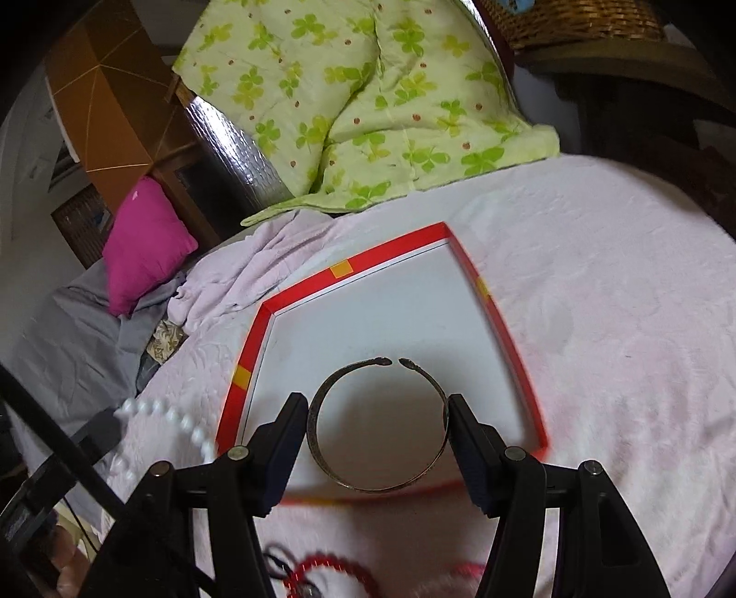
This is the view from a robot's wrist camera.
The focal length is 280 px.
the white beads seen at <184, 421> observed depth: 0.324 metres
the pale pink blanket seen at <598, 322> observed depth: 0.175 metres
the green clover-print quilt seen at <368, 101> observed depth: 0.588 metres
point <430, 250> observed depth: 0.320 metres
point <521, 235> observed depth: 0.282 metres
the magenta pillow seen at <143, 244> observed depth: 0.597 metres
